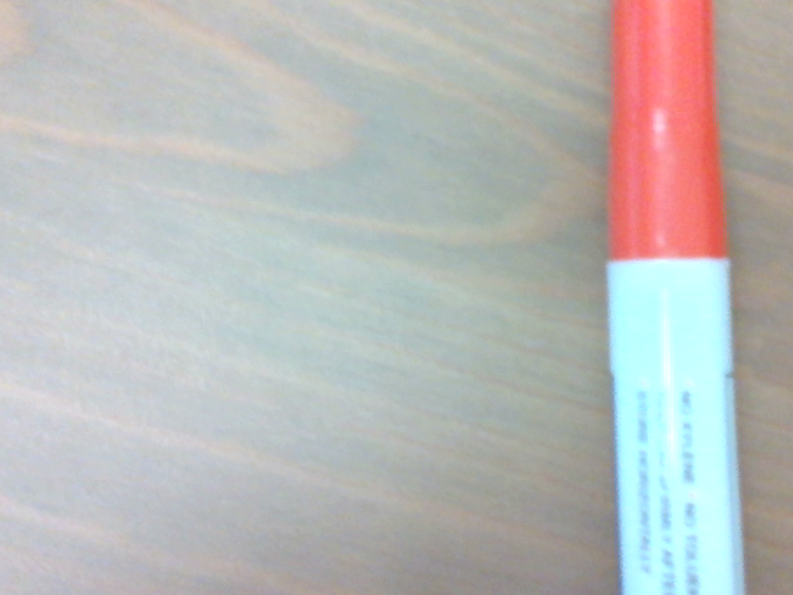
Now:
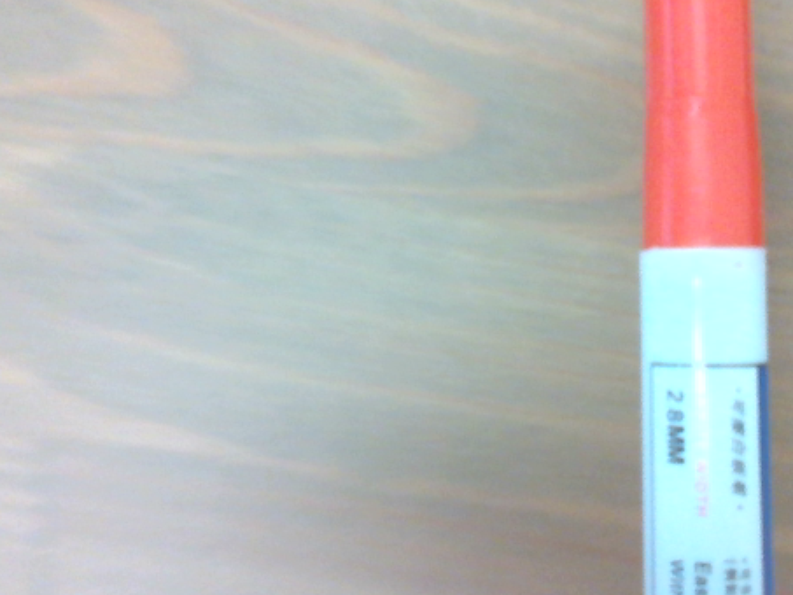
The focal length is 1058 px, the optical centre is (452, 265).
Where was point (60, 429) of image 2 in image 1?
out of view
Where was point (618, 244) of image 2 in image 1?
[496, 299]
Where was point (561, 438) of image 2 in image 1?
[405, 519]
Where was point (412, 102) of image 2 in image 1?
[282, 109]
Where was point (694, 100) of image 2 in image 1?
moved
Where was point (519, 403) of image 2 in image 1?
[361, 472]
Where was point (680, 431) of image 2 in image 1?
moved
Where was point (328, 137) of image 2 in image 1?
[179, 135]
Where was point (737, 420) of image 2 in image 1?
moved
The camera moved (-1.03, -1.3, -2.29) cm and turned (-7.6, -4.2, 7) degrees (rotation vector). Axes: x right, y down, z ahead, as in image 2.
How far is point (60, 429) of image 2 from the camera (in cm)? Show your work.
Match in image 1: out of view, so can't triangulate
Depth ≈ 17.7 cm
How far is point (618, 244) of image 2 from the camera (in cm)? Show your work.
Match in image 1: (496, 299)
Lens distortion: small
Without the rotation = (496, 299) rotated by (7.6, 4.2, -7) degrees = (570, 148)
Disparity in y = 148 − 244 = -96 px
Pixels from centre = 148 − 265 = -117 px
Depth = (focal length × move down − pixels from centre × move ahead) ÷ disparity = (1058 × (-1.3) − (-117) × (-2.29)) ÷ (-96) = (-1375.4 − 267.93) ÷ (-96) = -1643.33 ÷ (-96) = 17.1 cm
